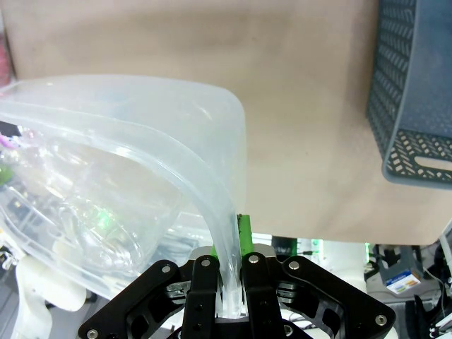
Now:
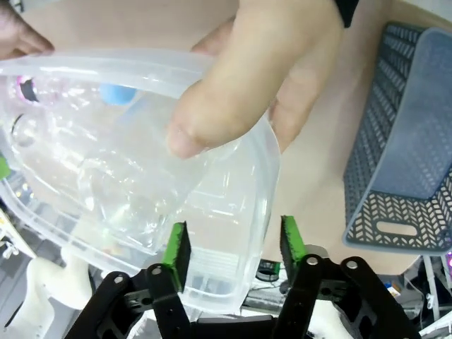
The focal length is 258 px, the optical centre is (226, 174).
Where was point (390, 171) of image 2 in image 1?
[417, 102]
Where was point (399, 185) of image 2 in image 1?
[428, 120]
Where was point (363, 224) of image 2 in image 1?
[400, 159]
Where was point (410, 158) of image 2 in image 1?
[435, 85]
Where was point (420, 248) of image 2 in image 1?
out of view
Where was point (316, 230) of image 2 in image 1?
[339, 189]
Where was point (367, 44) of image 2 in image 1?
out of view
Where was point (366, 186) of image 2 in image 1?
[402, 88]
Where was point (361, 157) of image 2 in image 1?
[386, 71]
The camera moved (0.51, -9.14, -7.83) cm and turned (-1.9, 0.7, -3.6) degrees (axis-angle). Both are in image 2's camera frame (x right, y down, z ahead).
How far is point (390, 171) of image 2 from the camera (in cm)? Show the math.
Same point in image 1: (417, 102)
Lens distortion: too large to triangulate
Estimated depth ≈ 36.6 cm
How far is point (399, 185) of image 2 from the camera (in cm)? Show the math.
Same point in image 1: (428, 120)
Lens distortion: too large to triangulate
Estimated depth ≈ 37.8 cm
